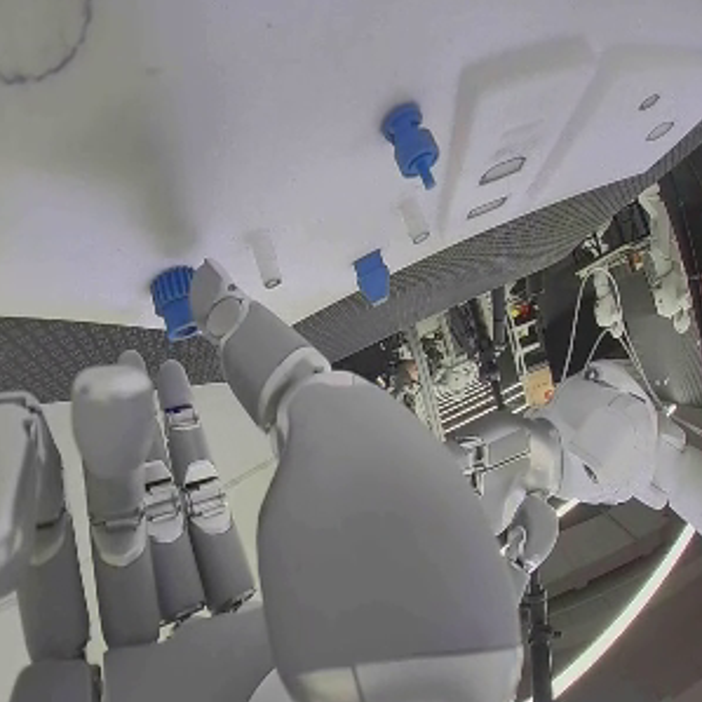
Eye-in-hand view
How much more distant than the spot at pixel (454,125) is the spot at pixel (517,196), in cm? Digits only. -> 8.5
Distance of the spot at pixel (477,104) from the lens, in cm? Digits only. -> 10.5
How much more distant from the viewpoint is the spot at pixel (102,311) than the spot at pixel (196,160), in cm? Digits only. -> 4.1
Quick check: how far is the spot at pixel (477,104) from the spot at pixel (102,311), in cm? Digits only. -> 17.4
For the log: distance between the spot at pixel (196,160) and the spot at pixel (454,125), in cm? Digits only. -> 9.4
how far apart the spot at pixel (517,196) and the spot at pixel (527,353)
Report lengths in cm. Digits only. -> 401.9
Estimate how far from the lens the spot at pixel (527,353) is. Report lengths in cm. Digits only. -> 367.2
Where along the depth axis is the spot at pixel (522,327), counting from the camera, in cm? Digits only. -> 369.7
